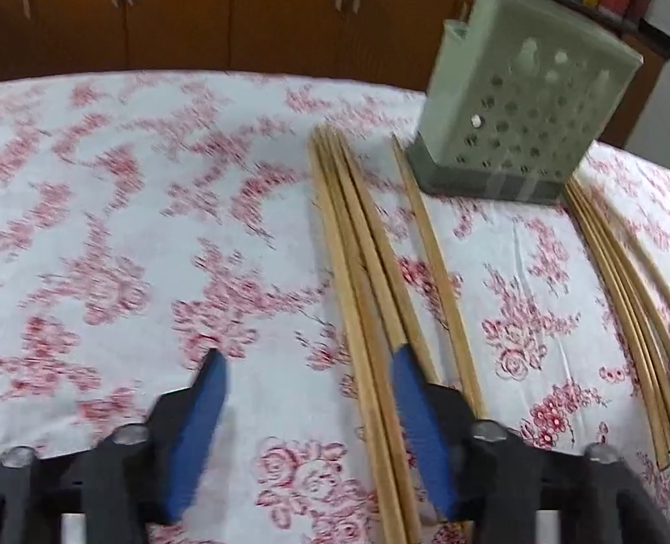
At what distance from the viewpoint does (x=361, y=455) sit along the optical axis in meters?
0.144

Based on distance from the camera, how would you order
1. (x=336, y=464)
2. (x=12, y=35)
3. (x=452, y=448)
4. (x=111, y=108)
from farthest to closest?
1. (x=12, y=35)
2. (x=111, y=108)
3. (x=336, y=464)
4. (x=452, y=448)

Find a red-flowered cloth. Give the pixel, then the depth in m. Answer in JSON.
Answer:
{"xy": [52, 255], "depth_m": 0.172}

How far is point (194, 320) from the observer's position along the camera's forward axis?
0.168m

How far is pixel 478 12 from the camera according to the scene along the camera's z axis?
173 millimetres

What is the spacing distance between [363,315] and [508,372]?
0.078m

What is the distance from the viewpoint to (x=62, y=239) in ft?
0.589

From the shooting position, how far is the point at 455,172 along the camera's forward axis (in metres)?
0.252

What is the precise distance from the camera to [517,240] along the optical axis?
0.246m

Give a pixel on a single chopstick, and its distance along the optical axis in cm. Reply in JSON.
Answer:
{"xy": [436, 275], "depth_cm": 20.8}

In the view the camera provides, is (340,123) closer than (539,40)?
No

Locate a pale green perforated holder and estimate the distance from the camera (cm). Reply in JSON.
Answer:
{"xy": [521, 118], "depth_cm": 21.9}

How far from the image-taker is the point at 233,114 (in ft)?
0.911

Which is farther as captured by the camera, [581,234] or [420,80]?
[420,80]

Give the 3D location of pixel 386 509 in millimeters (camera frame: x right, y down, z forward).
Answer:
(20, 87, 129)

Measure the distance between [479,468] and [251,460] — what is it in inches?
3.61

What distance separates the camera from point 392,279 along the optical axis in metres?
0.201

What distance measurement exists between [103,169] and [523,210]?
0.955 feet

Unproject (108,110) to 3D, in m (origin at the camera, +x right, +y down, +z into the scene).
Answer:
(-0.177, -0.126, 0.262)

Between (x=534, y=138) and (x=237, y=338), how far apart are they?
0.722ft
